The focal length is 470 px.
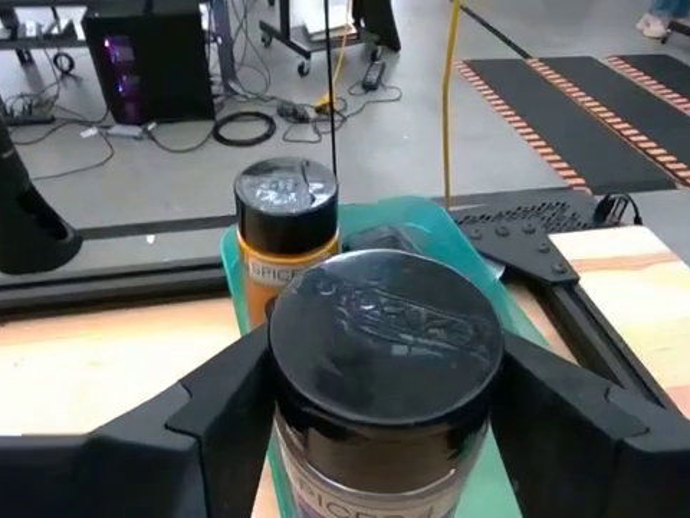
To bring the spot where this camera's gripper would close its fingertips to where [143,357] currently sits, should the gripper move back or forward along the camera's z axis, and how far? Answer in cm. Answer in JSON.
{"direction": "forward", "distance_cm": 15.0}

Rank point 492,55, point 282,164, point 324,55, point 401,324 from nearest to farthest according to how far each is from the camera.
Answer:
point 401,324 < point 282,164 < point 324,55 < point 492,55

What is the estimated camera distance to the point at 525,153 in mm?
2112

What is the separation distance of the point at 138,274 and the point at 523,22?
4.026 metres

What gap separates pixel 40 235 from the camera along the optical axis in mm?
1411

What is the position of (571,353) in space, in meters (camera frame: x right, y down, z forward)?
(0.131, 0.055, 0.272)

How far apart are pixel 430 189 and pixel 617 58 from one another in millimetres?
2129

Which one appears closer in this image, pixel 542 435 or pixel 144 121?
pixel 542 435

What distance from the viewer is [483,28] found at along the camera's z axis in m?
3.405

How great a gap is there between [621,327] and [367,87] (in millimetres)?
2463

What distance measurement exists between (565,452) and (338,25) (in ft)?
9.663

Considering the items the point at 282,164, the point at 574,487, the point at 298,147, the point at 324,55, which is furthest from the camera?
the point at 324,55

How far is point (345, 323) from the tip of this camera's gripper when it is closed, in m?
0.021

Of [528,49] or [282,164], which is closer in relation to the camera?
[282,164]

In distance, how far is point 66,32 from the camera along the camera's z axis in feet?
7.669

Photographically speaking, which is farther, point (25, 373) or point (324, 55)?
point (324, 55)

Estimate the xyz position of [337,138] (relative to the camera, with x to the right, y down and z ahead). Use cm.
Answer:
(-3.9, -55.0, 213.4)

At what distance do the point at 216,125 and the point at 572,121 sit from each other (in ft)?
5.768

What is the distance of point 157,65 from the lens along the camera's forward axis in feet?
6.599

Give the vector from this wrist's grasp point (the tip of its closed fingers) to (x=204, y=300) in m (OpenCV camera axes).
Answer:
(-0.097, 0.007, 0.182)

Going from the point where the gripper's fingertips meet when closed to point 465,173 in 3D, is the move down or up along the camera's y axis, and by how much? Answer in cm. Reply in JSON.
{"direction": "up", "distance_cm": 38.0}

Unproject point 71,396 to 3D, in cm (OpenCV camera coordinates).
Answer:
(-14.4, 7.2, 23.9)

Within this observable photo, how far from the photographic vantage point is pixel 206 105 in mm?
2167

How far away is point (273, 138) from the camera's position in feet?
6.911

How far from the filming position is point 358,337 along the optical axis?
0.291 ft

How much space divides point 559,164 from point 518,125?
368mm

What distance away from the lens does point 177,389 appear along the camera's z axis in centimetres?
7.1
